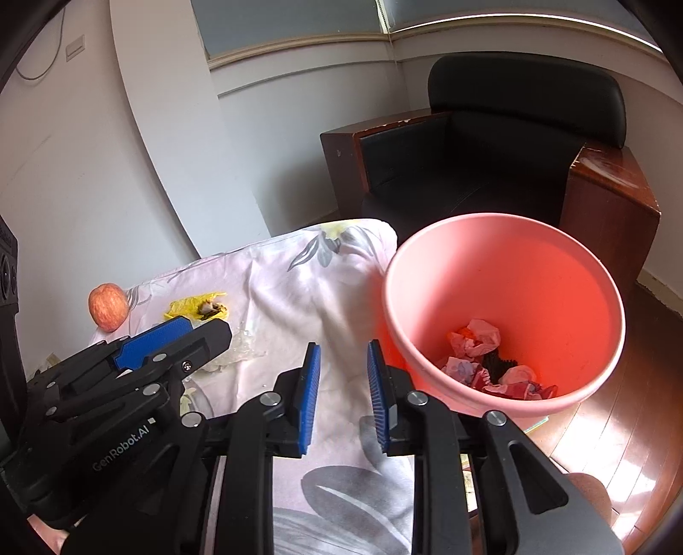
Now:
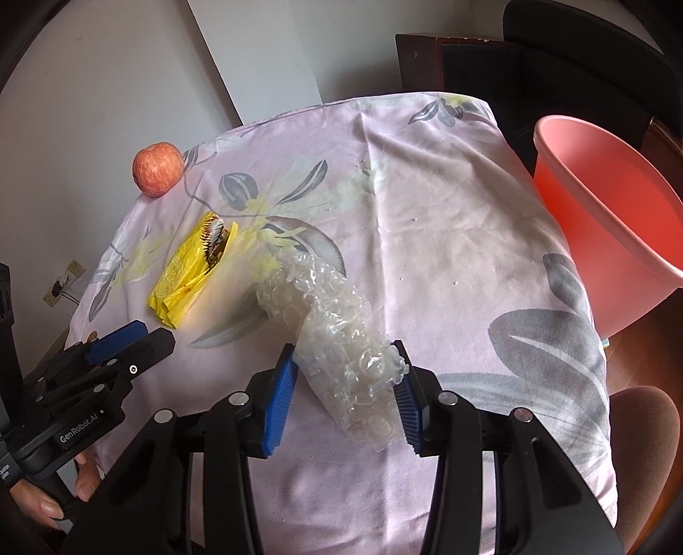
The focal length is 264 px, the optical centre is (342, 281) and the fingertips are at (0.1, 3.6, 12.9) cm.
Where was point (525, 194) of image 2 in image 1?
[356, 352]
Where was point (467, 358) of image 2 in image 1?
[282, 498]
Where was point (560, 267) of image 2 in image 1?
[371, 429]
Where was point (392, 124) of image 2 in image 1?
[275, 272]
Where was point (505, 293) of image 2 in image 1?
[320, 451]
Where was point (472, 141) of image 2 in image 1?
[336, 285]
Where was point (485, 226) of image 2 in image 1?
[319, 388]
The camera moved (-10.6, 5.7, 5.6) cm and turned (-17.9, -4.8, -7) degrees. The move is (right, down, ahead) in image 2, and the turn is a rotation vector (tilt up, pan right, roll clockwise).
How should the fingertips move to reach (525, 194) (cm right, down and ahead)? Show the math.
In image 1: (356, 352)
Lens distortion: too large to triangulate
Estimated depth ≈ 15.0 cm
Right of the camera ≈ 13.3 cm
Down from the camera ≈ -6.3 cm
From the fingertips = (right, down, depth) - fingertips = (13.3, -6.3, 15.0) - (0.1, 3.6, 12.9) = (13.2, -9.9, 2.1) cm
Is that point where the fingertips would close? no
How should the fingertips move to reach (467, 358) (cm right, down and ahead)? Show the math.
In image 1: (282, 498)
Lens distortion: too large to triangulate
Estimated depth ≈ 11.8 cm
Right of the camera ≈ 6.3 cm
Down from the camera ≈ 3.9 cm
From the fingertips = (right, down, depth) - fingertips = (6.3, 3.9, 11.8) - (0.1, 3.6, 12.9) = (6.2, 0.3, -1.1) cm
Is that point where the fingertips would close? no
